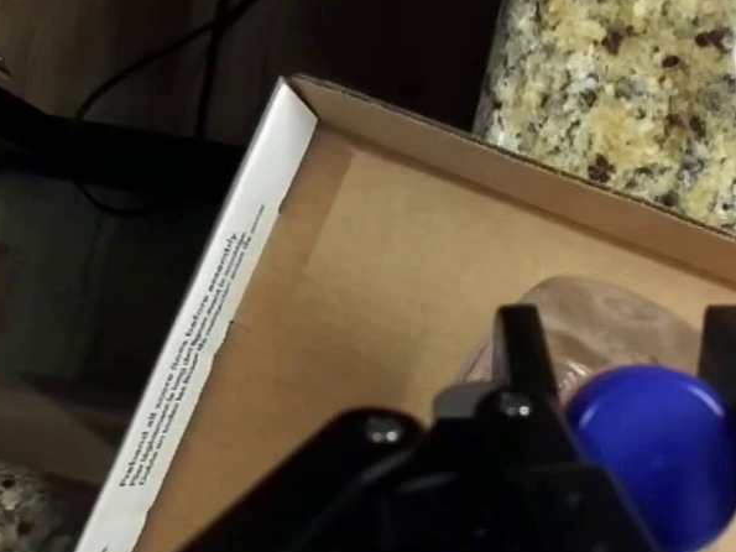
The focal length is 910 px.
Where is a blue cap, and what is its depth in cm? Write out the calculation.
Location: (643, 411)
Endpoints: (606, 371), (729, 520)
Size in pixels = sqrt((729 - 606)^2 + (520 - 371)^2) = 193 px
Physical size: about 2.9 cm
Distance = focal length * physical size / size in pixels = 910 * 2.9 / 193 = 13.7 cm
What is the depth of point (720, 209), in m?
0.327
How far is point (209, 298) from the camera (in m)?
0.306
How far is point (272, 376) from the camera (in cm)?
32.5
